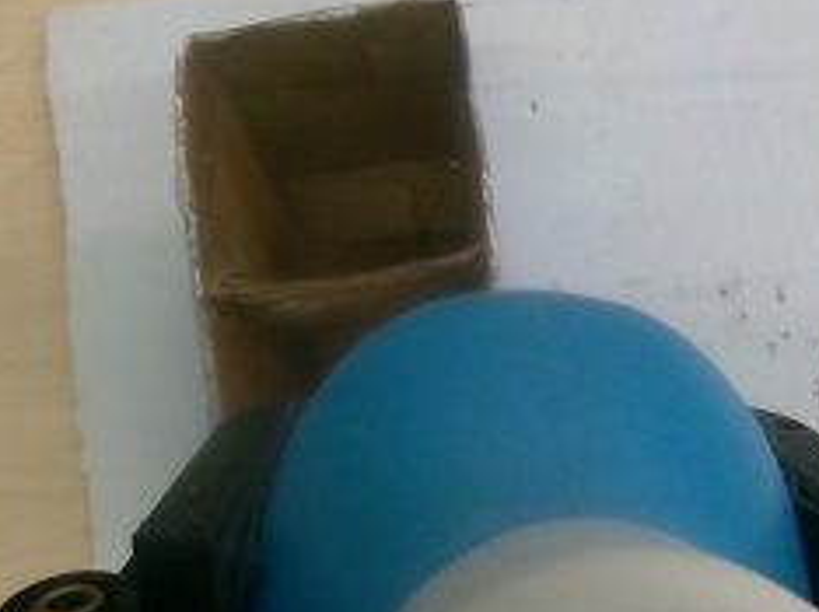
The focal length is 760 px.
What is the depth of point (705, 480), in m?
0.079
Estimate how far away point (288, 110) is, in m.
0.341
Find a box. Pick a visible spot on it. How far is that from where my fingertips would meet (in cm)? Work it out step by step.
Where the fingertips would meet: at (496, 453), depth ~ 11.4 cm
Box: at (330, 148), depth ~ 39.6 cm
Ahead = object depth - fingertip depth = 39.6 - 11.4 = 28.2 cm
Right of the fingertips ~ -6.2 cm
Down from the fingertips ~ -14.0 cm
Straight-line distance = sqrt(ahead**2 + right**2 + down**2) = sqrt(28.2**2 + (-6.2)**2 + (-14.0)**2) = 32.1 cm
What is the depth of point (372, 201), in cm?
43.0
